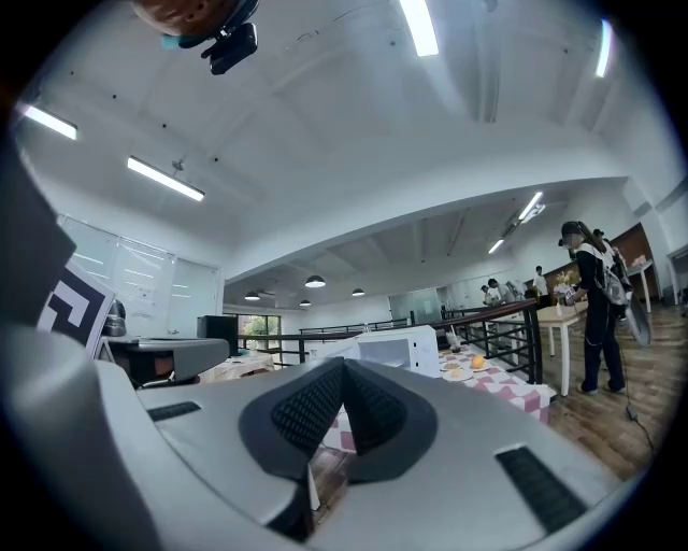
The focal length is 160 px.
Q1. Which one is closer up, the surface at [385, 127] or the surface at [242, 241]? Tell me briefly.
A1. The surface at [385, 127] is the nearer one.

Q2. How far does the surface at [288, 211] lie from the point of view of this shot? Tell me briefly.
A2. 2.44 metres from the camera.

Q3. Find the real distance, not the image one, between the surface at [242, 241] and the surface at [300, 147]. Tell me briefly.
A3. Approximately 2.09 metres.

